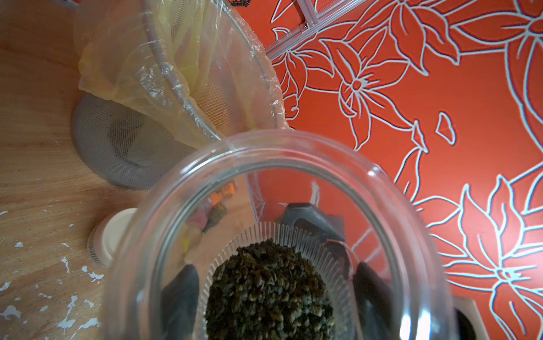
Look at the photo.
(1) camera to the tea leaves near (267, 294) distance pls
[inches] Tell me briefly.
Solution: In this image, the depth of the tea leaves near (267, 294) is roughly 2.9 inches.
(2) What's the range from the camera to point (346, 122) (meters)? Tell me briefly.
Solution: From where the picture was taken, point (346, 122) is about 0.636 meters away.
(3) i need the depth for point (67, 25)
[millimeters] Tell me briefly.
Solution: The distance from the camera to point (67, 25) is 361 millimeters.
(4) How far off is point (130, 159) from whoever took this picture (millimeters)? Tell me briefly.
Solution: The estimated depth of point (130, 159) from the camera is 369 millimeters.
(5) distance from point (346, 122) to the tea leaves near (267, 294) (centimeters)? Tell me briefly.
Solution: The tea leaves near (267, 294) lies at a distance from point (346, 122) of about 63.7 centimeters.
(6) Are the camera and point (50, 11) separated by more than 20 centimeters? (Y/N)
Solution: Y.
